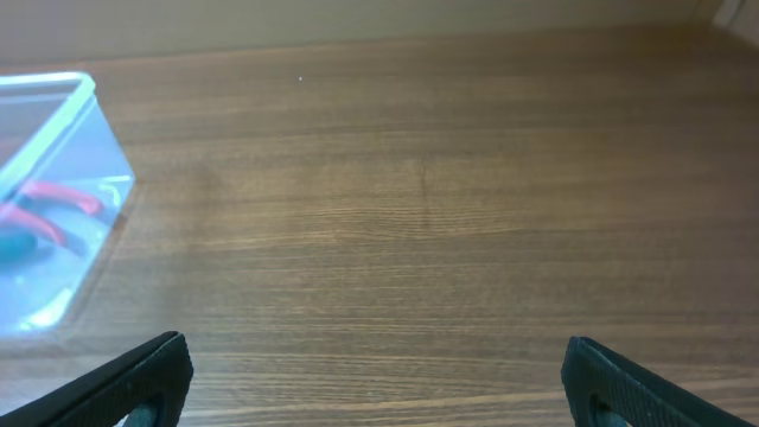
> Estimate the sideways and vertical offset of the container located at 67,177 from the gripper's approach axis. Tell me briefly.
You'd move 9.2 inches left and 1.0 inches down.
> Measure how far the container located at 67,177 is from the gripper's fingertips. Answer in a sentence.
The distance separating the container located at 67,177 from the fingertips is 12.2 inches.
